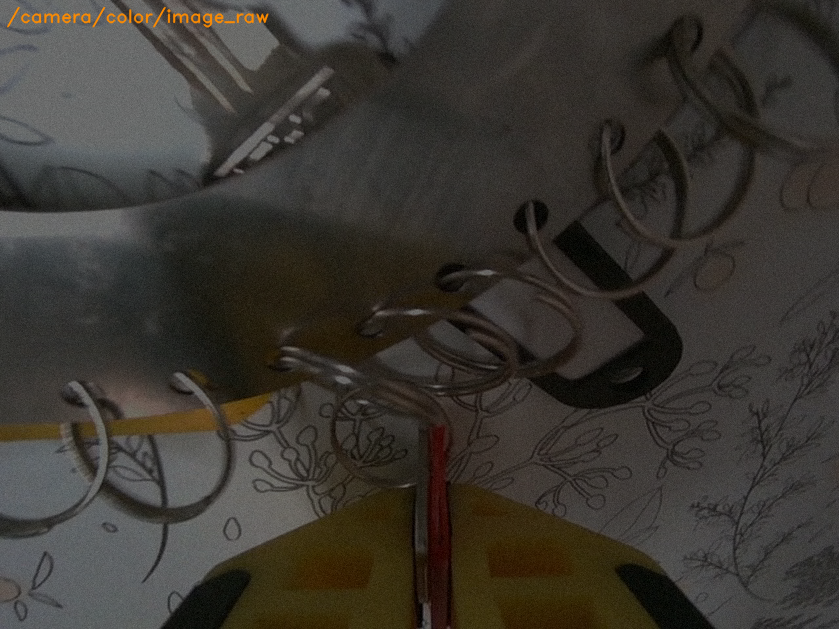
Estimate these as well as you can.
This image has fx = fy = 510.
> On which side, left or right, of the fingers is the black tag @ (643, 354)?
Right
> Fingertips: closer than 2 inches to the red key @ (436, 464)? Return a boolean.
True
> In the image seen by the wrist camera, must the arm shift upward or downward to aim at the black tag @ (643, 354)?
Up
